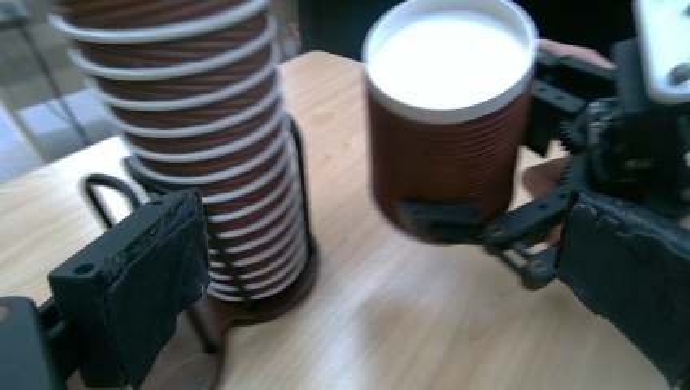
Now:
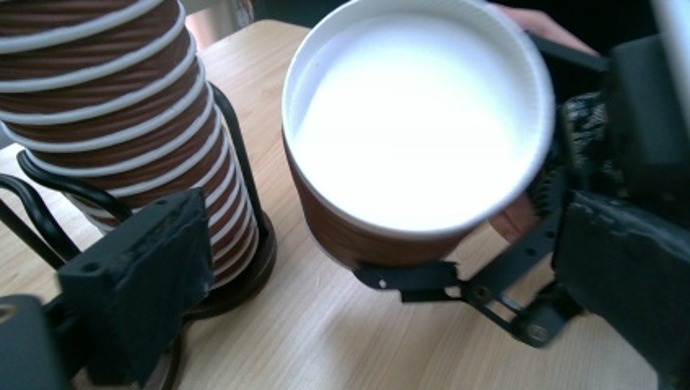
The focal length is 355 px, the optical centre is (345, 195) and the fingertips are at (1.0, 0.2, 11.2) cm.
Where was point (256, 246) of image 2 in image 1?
[303, 261]
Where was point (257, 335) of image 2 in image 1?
[299, 346]
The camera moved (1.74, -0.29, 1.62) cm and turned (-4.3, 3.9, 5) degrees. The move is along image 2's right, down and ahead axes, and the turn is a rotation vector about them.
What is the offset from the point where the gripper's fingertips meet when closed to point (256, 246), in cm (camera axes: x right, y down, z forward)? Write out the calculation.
Match in image 1: (303, 261)
Lens distortion: small
With the camera's turn undone = (303, 261) rotated by (4.3, -3.9, -5) degrees = (284, 239)
Shift in x = 284 - 256 = 28 px
Pixels from centre = 284 - 345 = -61 px
Depth = (focal length × move right - pixels from centre × move ahead) / shift = (355 × 1.74 - (-61) × 1.62) / 28 = (617.7 - (-98.82)) / 28 = 716.52 / 28 = 25.6 cm
Right of the camera = (x - centre x) × depth / focal length = (256 - 345) × 25.6 / 355 = -6.4 cm
Down from the camera = (y - centre y) × depth / focal length = (246 - 195) × 25.6 / 355 = 3.7 cm
From the fingertips = (right, down, depth) - fingertips = (-6.4, 3.7, 25.6) - (1.0, 0.2, 11.2) = (-7.4, 3.5, 14.4) cm
Would the fingertips close on that exact spot? no
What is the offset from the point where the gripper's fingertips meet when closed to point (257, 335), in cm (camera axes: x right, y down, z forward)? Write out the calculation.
Match in image 1: (299, 346)
Lens distortion: small
With the camera's turn undone = (299, 346) rotated by (4.3, -3.9, -5) degrees = (288, 321)
Shift in x = 288 - 257 = 31 px
Pixels from centre = 288 - 345 = -57 px
Depth = (focal length × move right - pixels from centre × move ahead) / shift = (355 × 1.74 - (-57) × 1.62) / 31 = (617.7 - (-92.34)) / 31 = 710.04 / 31 = 22.9 cm
Right of the camera = (x - centre x) × depth / focal length = (257 - 345) × 22.9 / 355 = -5.7 cm
Down from the camera = (y - centre y) × depth / focal length = (335 - 195) × 22.9 / 355 = 9.0 cm
From the fingertips = (right, down, depth) - fingertips = (-5.7, 9.0, 22.9) - (1.0, 0.2, 11.2) = (-6.7, 8.8, 11.7) cm
Would the fingertips close on that exact spot? no
